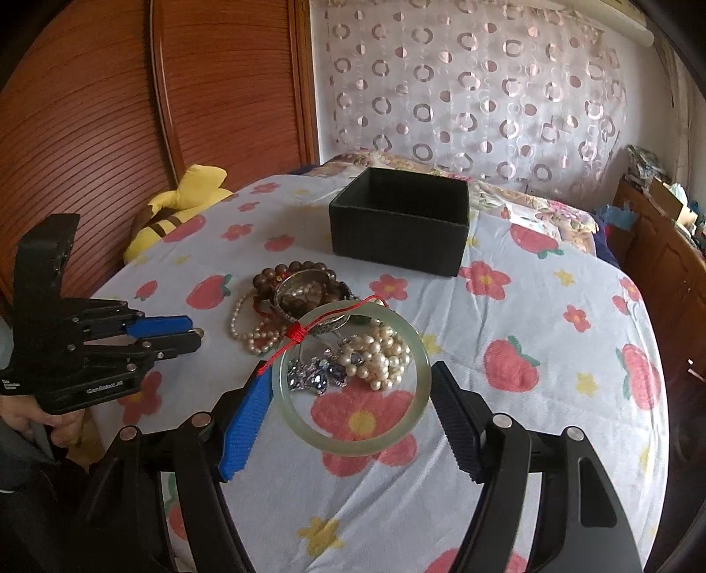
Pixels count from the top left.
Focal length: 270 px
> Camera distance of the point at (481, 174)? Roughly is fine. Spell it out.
one hundred seventy-two centimetres
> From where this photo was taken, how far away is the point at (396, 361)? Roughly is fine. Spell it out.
seventeen centimetres
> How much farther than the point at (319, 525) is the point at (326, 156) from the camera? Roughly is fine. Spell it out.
two hundred eight centimetres
